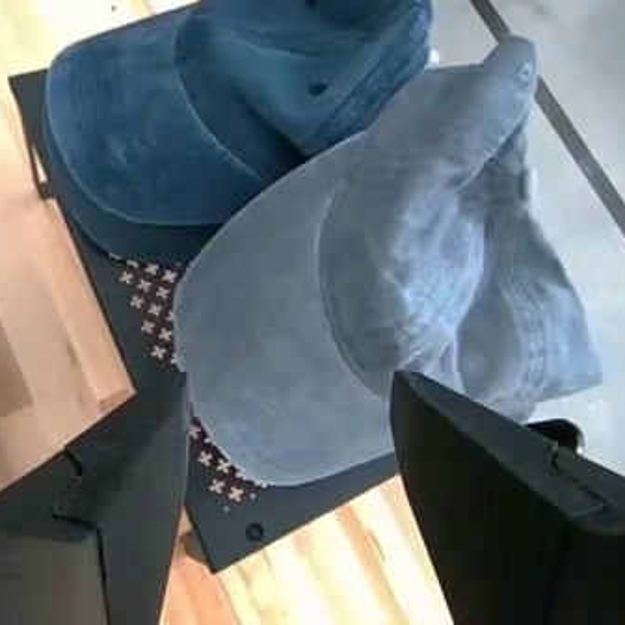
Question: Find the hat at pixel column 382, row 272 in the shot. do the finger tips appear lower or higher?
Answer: lower

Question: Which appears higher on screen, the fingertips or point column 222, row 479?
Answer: the fingertips

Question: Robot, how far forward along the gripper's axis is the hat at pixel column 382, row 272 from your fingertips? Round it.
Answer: 0.15 metres

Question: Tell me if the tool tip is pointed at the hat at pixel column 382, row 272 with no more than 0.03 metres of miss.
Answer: no

